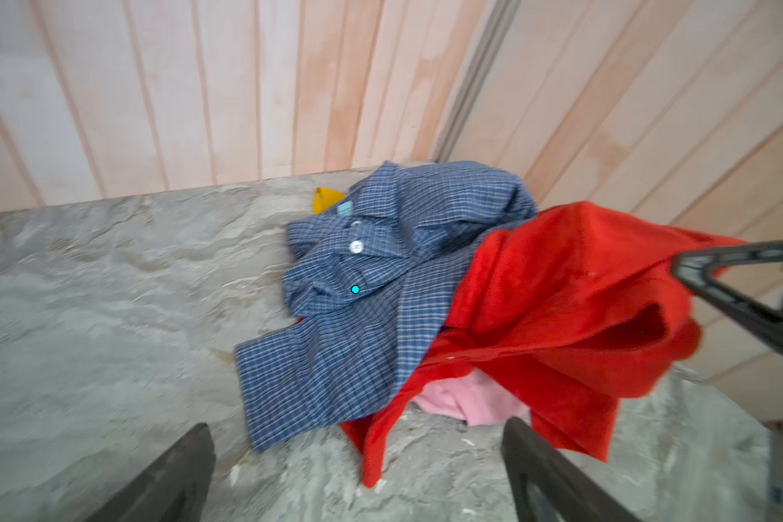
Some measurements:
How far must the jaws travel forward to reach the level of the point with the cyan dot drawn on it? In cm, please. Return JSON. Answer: {"result_cm": 20.0}
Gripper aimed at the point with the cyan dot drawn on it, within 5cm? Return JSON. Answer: {"result": false}
